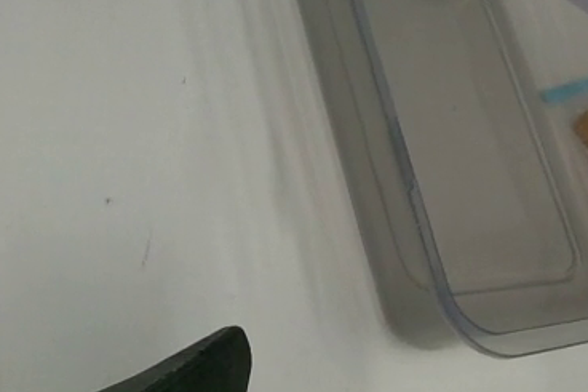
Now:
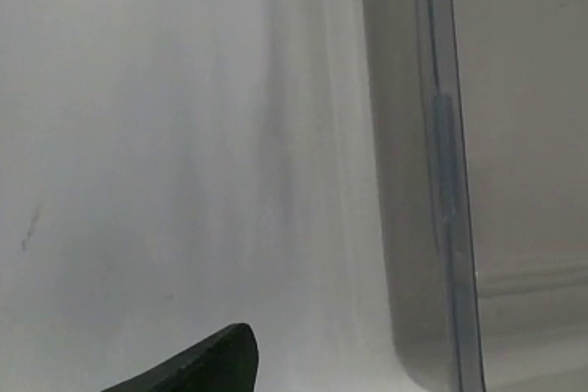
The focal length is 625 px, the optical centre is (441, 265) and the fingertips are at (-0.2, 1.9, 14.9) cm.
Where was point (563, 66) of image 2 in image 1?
[464, 147]
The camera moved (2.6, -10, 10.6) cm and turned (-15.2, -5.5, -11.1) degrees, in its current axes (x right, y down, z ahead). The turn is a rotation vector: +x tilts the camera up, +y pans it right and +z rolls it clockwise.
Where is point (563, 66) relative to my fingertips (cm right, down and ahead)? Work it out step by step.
In image 1: (464, 147)
Lens distortion: small
Without the rotation = (464, 147) rotated by (15.2, 5.5, 11.1) degrees = (571, -26)
Parallax in y = -26 - 66 = -92 px
Pixels from centre = -26 - 265 = -291 px
Depth = (focal length * move down - pixels from centre * move ahead) / parallax = (625 * (-10) - (-291) * 10.6) / (-92) = (-6250 - (-3084.6)) / (-92) = -3165.4 / (-92) = 34.4 cm
Right of the camera = (x - centre x) * depth / focal length = (563 - 441) * 34.4 / 625 = 6.7 cm
Down from the camera = (y - centre y) * depth / focal length = (66 - 265) * 34.4 / 625 = -11.0 cm
From the fingertips = (right, down, depth) - fingertips = (6.7, -11.0, 34.4) - (-0.2, 1.9, 14.9) = (6.9, -12.9, 19.5) cm
Between the fingers? no
